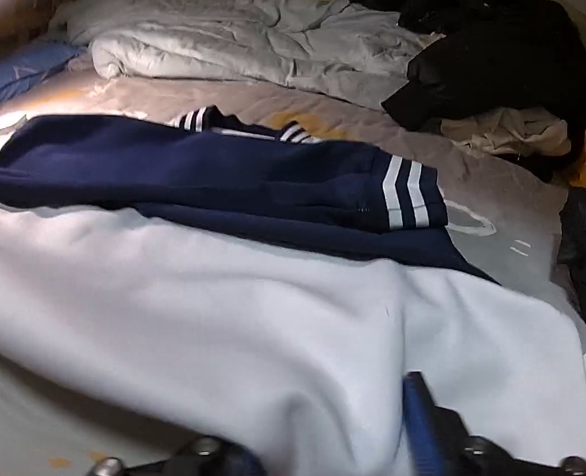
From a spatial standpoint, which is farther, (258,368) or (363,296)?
(363,296)

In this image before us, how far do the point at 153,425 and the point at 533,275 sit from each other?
313mm

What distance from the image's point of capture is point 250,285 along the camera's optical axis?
15.5 cm

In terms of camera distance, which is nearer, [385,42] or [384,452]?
[384,452]

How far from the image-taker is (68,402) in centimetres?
12.9

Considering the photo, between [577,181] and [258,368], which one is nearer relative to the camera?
[258,368]

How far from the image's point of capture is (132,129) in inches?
13.50

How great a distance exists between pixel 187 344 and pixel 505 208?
1.335ft

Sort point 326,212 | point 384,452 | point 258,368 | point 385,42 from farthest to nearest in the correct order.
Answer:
1. point 385,42
2. point 326,212
3. point 258,368
4. point 384,452

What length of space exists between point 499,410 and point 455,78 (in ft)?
2.028

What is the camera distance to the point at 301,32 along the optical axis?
877 millimetres

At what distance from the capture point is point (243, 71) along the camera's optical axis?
2.315ft

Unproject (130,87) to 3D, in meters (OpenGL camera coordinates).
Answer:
(-0.367, 0.344, -0.652)

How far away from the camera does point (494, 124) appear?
589 millimetres

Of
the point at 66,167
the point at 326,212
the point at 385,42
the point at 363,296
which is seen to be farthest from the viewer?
the point at 385,42

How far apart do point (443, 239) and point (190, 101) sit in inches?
20.76

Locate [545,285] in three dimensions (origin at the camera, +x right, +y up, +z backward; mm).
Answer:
(223, -35, -243)

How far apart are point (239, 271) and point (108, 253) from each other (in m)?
0.080

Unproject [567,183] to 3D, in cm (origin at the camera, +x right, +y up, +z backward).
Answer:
(63.7, 16.1, -62.1)

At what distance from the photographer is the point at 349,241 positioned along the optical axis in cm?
20.0

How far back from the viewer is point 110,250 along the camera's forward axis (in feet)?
0.588

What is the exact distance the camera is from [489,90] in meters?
0.550

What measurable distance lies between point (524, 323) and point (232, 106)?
0.549 metres
